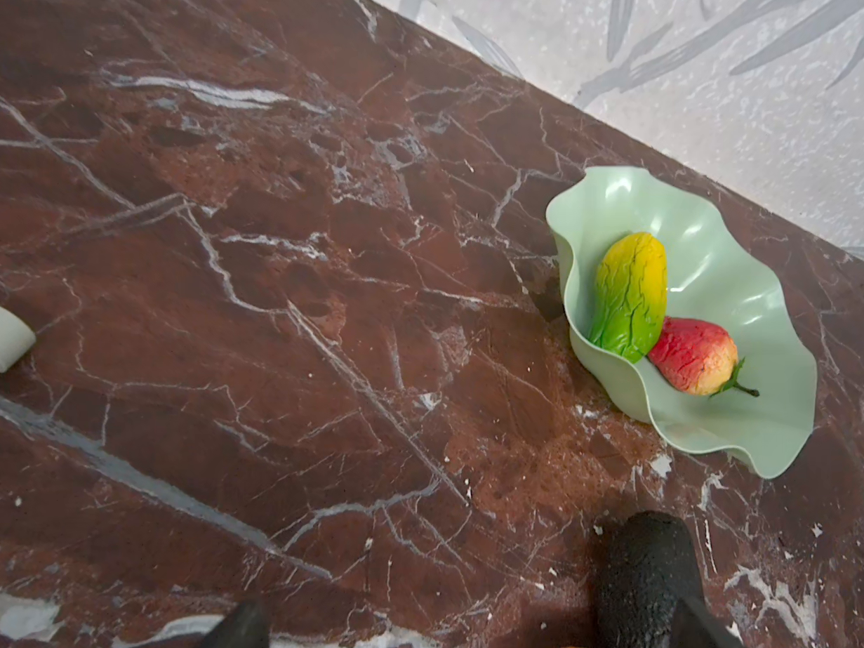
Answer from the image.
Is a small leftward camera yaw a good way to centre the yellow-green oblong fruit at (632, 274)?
no
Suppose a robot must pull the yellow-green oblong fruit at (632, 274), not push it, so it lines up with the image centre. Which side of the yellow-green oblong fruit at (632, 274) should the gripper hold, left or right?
left
